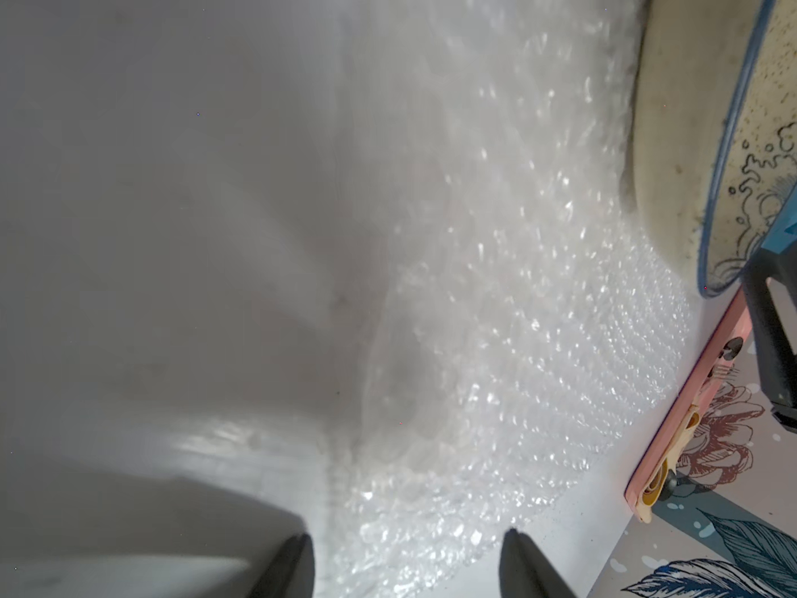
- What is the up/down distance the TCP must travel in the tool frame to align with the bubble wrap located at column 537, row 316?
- 35 mm up
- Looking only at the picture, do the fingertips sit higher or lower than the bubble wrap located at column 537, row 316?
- Lower
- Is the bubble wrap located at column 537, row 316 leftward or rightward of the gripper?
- Right
